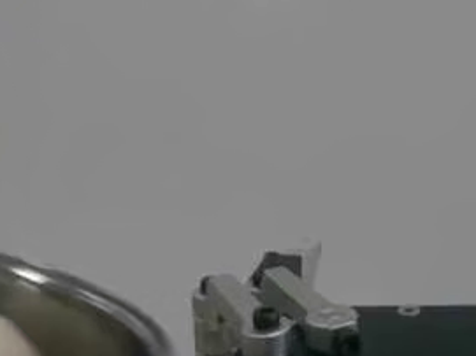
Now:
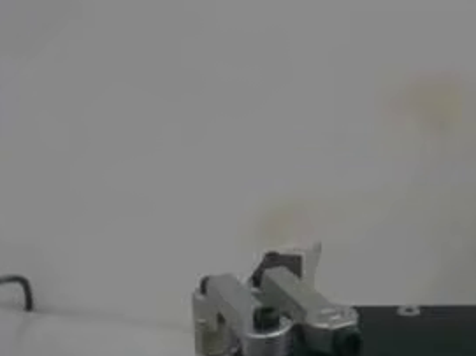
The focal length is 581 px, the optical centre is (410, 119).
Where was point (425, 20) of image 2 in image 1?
out of view
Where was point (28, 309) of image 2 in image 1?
out of view
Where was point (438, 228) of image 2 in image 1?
out of view
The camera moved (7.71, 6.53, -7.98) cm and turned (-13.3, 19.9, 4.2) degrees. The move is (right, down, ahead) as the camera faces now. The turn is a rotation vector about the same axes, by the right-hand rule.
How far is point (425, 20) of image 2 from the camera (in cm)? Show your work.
In image 1: out of view, so can't triangulate
Depth by eye ≈ 72.7 cm
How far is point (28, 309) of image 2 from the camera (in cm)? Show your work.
In image 1: out of view, so can't triangulate
Depth by eye ≈ 63.5 cm
